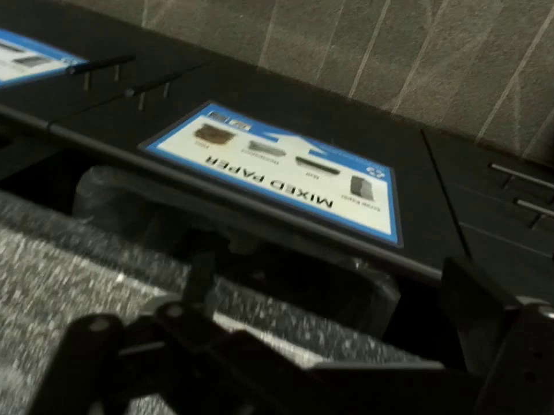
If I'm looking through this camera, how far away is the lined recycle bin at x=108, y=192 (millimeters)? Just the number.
492
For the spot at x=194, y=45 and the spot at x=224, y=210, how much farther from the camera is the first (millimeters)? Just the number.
501
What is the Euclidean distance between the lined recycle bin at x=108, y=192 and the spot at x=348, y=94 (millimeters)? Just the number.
686
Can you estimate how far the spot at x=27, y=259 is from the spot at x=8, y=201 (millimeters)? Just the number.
42
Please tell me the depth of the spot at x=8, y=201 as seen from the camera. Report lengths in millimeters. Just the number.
273
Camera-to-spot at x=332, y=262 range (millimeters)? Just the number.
449
